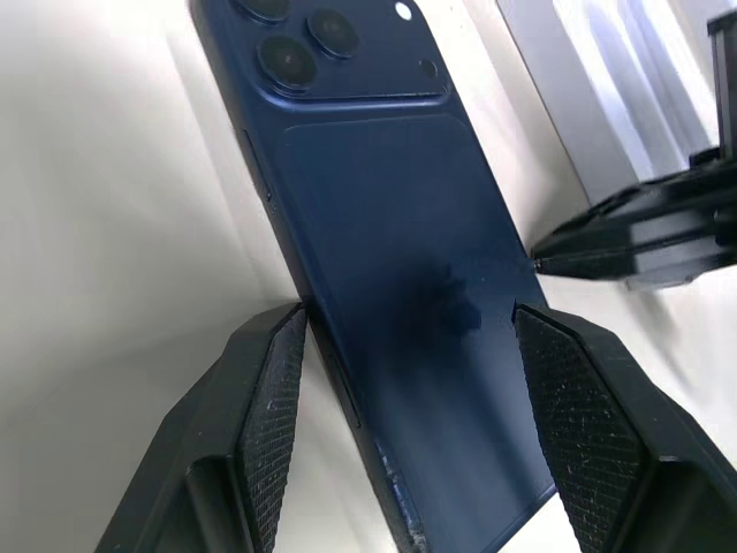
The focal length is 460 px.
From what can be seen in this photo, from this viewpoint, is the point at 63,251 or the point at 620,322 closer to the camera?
the point at 63,251

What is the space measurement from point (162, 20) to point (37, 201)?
5.3 cm

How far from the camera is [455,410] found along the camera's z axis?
0.11 m

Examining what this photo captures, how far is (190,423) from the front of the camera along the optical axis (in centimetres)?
6.4

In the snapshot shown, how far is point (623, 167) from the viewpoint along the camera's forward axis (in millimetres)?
199

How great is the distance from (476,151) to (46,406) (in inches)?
4.84

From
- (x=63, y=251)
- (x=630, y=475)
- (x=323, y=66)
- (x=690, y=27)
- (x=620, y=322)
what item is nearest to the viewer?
(x=630, y=475)

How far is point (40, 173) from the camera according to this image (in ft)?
0.27

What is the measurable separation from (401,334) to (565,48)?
165 mm

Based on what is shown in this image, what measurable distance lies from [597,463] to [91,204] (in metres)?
0.10

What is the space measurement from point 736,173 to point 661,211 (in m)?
0.02

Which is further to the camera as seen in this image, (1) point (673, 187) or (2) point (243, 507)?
(1) point (673, 187)

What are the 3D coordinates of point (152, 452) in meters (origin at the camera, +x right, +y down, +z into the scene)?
(-0.030, 0.024, 0.062)

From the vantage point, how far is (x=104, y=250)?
0.280ft

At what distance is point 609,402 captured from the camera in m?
0.07

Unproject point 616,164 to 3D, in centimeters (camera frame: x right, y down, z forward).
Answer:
(10.9, -5.1, 19.9)

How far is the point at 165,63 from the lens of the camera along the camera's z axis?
0.335 ft

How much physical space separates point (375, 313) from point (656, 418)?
0.06 metres

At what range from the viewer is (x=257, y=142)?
10.0 cm

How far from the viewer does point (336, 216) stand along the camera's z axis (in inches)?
4.11

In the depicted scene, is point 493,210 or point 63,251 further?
point 493,210

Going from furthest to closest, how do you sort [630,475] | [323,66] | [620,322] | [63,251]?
1. [620,322]
2. [323,66]
3. [63,251]
4. [630,475]

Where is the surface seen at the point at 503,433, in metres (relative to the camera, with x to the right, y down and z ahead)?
(0.034, 0.039, 0.114)
